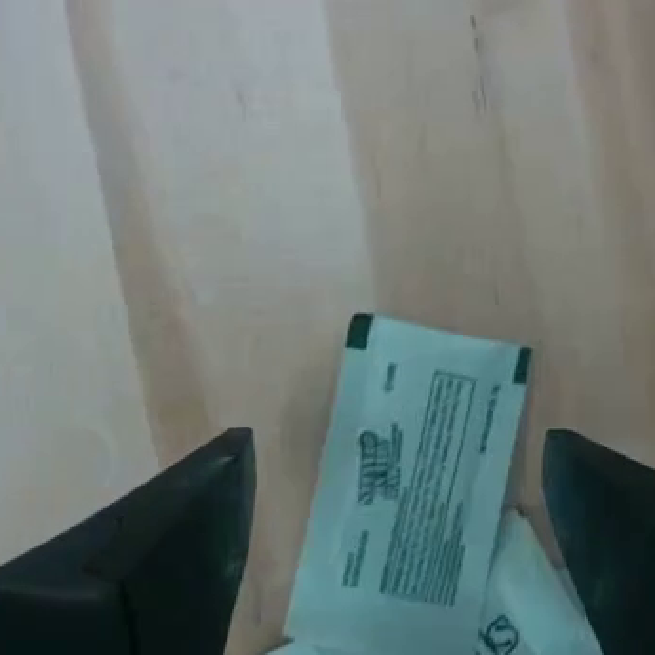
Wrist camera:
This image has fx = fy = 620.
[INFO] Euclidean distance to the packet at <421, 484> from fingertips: 0.9 centimetres
